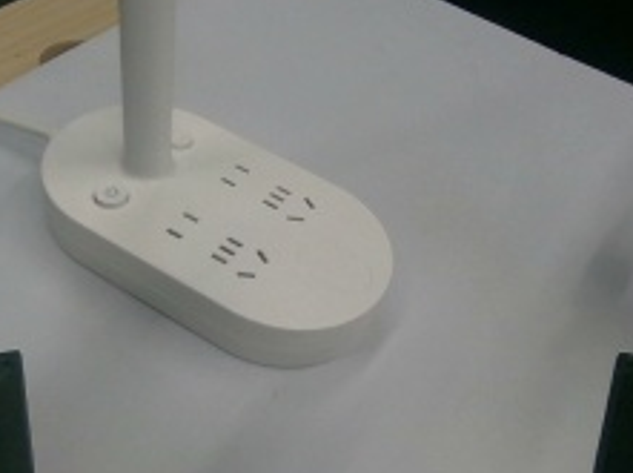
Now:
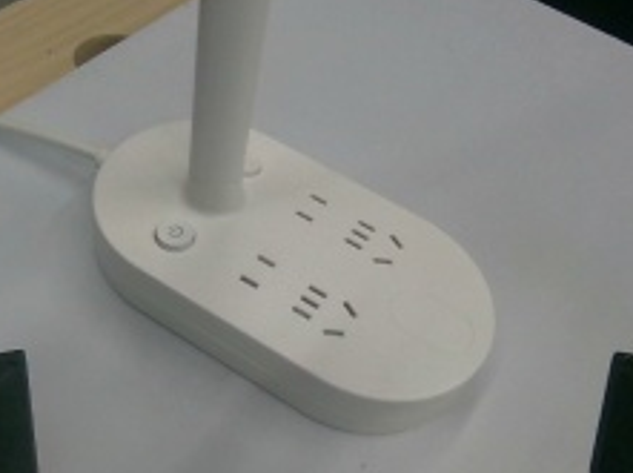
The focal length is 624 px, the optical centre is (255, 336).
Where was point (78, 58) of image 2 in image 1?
[42, 59]
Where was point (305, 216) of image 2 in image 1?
[228, 182]
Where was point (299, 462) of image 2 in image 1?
[218, 390]
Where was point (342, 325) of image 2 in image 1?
[254, 269]
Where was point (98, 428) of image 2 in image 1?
[41, 360]
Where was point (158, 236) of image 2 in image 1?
[97, 196]
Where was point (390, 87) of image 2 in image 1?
[324, 83]
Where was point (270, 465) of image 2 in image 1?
[192, 392]
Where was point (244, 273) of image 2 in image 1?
[170, 227]
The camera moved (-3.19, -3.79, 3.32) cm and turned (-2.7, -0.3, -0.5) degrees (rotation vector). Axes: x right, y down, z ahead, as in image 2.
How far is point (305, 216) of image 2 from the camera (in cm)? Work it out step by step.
In image 1: (228, 182)
Lens distortion: small
Corrected for the turn = (228, 182) rotated by (2.7, 0.3, 0.5) degrees = (232, 150)
Parallax in x = 232 − 305 = -73 px
Pixels from centre = 232 − 255 = -23 px
Depth = (focal length × move right − pixels from centre × move ahead) ÷ parallax = (624 × (-3.19) − (-23) × 3.32) ÷ (-73) = (-1990.56 − (-76.36)) ÷ (-73) = -1914.2 ÷ (-73) = 26.2 cm
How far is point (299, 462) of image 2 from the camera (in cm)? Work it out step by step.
In image 1: (218, 390)
Lens distortion: small
Corrected for the turn = (218, 390) rotated by (2.7, 0.3, 0.5) degrees = (221, 360)
Parallax in y = 360 − 462 = -102 px
Pixels from centre = 360 − 336 = 24 px
Depth = (focal length × move down − pixels from centre × move ahead) ÷ parallax = (624 × (-3.79) − 24 × 3.32) ÷ (-102) = (-2364.96 − 79.68) ÷ (-102) = -2444.64 ÷ (-102) = 24.0 cm
